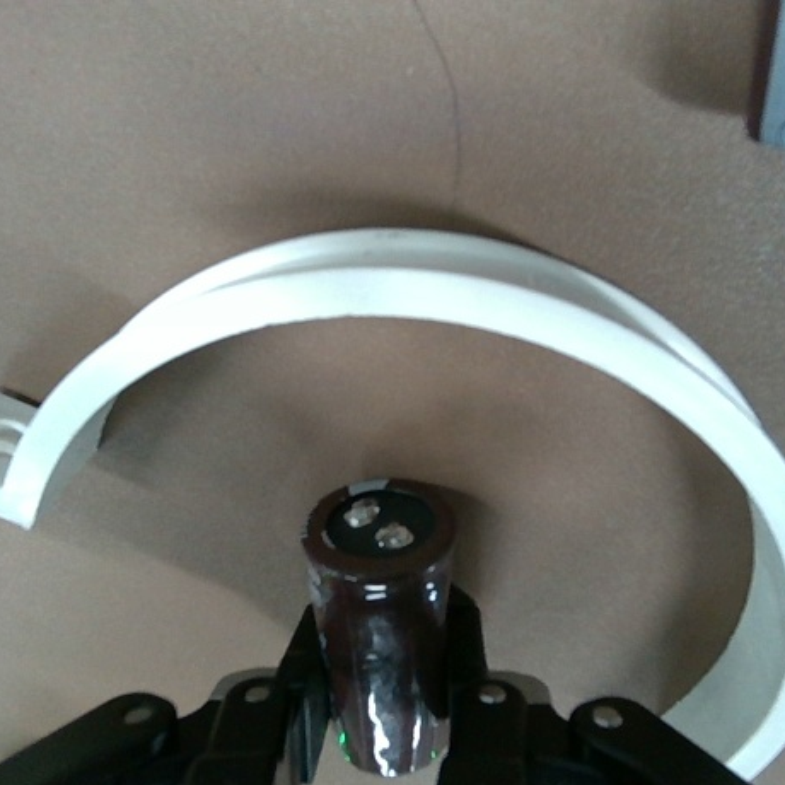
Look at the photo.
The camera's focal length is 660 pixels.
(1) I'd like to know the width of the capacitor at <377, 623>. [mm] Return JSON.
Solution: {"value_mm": 26}
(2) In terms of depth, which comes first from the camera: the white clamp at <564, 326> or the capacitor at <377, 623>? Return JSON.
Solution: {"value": "white clamp"}
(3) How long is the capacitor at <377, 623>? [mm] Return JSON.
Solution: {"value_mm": 64}
